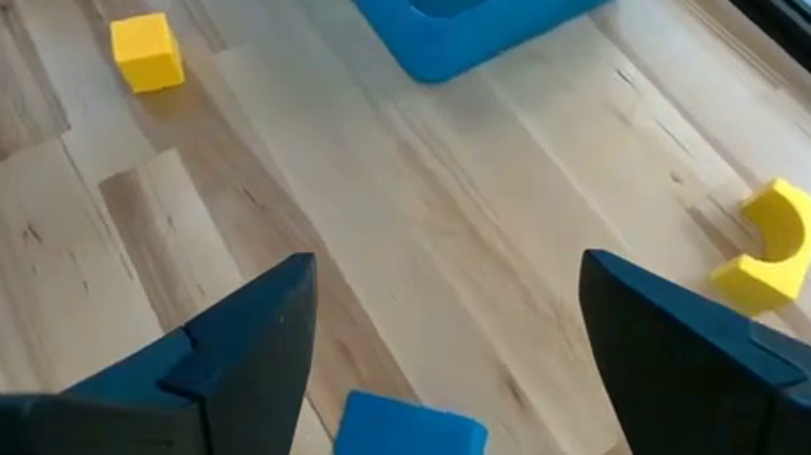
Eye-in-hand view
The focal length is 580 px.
Tell me how far into the scene the yellow block at (146, 48) sits, measured from the camera. Answer: Somewhere near 0.314 m.
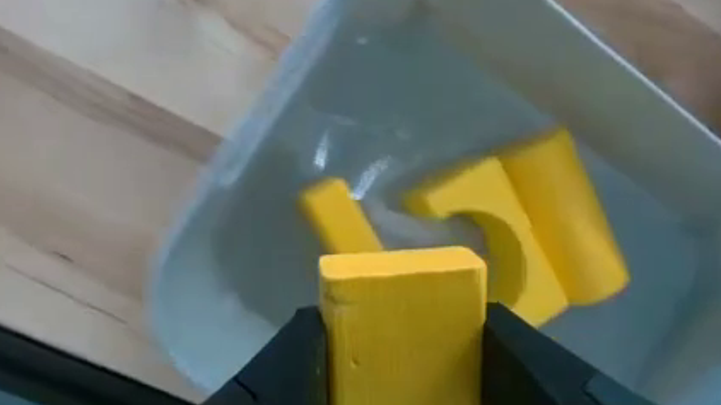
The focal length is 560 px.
Tell me how far into the scene the yellow bar at (547, 175) sits, measured from the camera. Answer: Somewhere near 0.187 m.
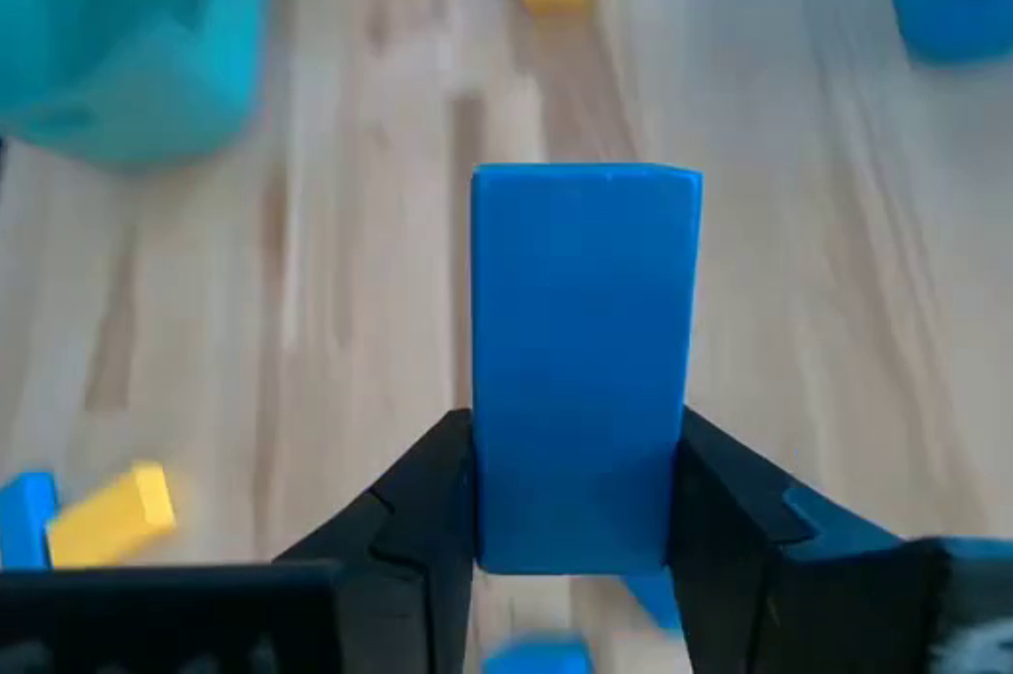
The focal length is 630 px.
Tell me how far into the scene the blue bin at (82, 35) sits, measured from the camera. Answer: Somewhere near 0.373 m.
